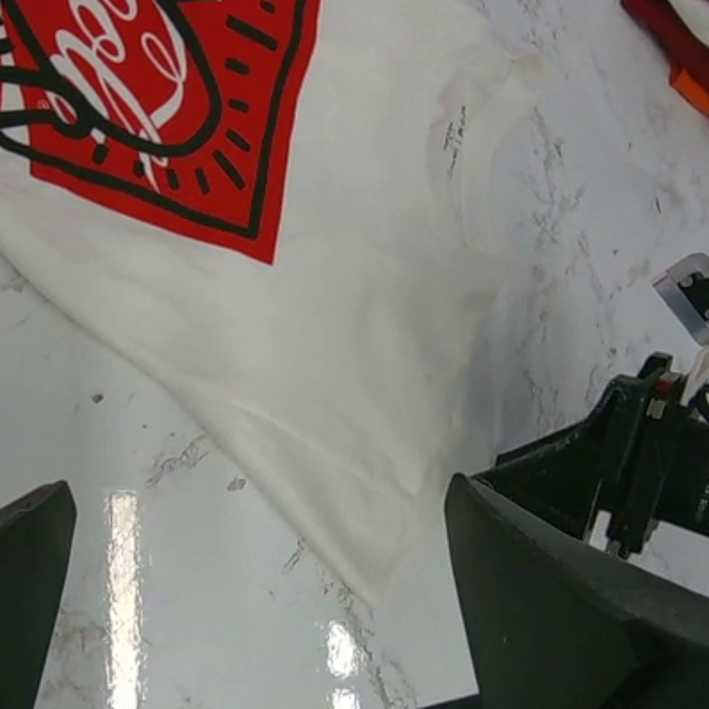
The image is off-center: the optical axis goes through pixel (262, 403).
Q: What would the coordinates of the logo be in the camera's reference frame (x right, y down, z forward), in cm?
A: (-6.2, -16.2, 35.8)
